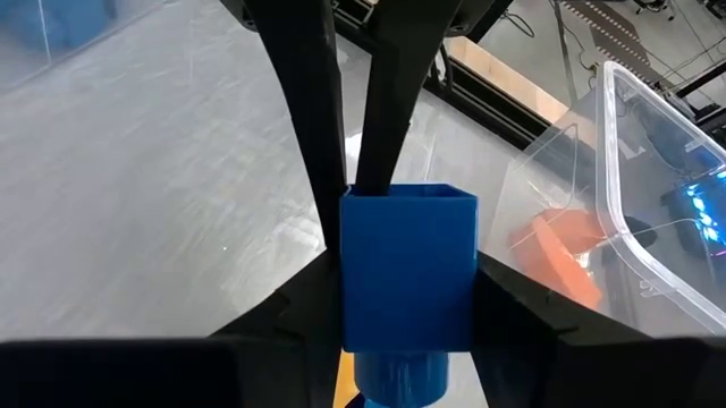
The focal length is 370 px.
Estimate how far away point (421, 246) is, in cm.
8.6
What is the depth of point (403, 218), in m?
0.085
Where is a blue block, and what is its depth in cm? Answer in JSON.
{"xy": [410, 228], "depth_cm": 8.6}
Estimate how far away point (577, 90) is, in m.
2.809
